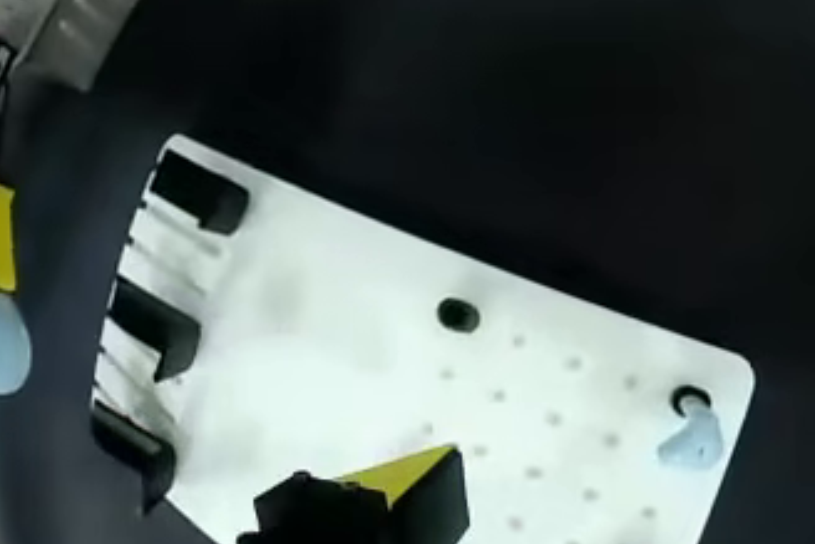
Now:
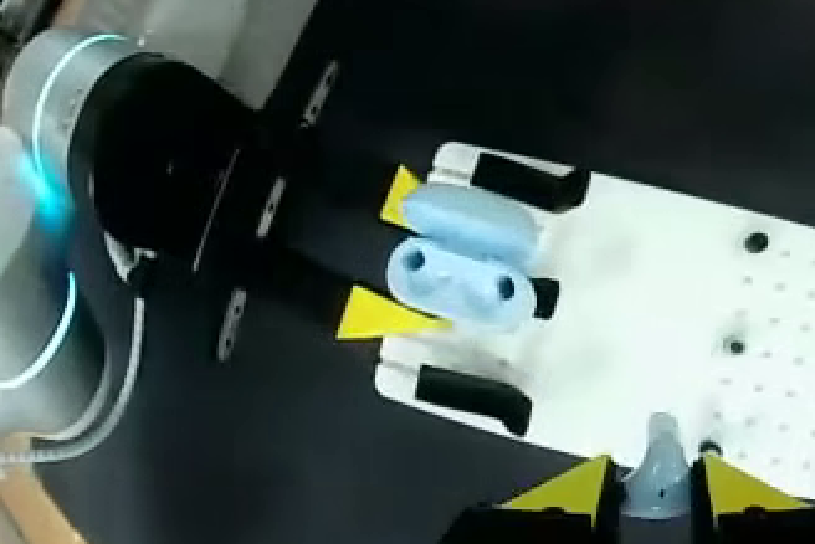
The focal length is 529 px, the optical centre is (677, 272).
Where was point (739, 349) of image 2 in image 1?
hidden
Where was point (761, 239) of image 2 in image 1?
[462, 310]
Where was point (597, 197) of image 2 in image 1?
[277, 218]
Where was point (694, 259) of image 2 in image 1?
[375, 326]
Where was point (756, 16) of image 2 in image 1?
out of view
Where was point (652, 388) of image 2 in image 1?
hidden
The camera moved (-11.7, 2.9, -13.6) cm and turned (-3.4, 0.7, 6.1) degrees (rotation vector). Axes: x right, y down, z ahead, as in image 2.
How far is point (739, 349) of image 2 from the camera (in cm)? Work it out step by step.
Match in image 1: hidden, so can't triangulate
Depth by eye ≈ 29.0 cm
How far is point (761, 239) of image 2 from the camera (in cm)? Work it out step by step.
Match in image 1: (462, 310)
Lens distortion: too large to triangulate
Depth by eye ≈ 29.4 cm
